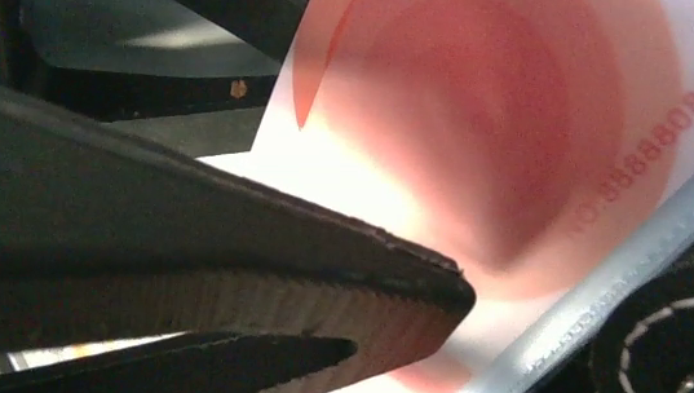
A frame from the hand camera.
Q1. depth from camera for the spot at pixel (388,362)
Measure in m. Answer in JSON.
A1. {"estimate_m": 0.071}

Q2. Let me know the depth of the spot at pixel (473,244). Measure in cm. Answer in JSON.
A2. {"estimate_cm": 8.1}

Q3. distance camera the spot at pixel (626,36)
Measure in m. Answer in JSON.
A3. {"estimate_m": 0.062}

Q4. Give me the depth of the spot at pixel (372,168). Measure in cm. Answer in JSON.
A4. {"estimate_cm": 8.7}

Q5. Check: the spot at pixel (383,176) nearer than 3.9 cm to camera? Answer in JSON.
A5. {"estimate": false}

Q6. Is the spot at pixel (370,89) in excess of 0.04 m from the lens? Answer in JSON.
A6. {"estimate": true}

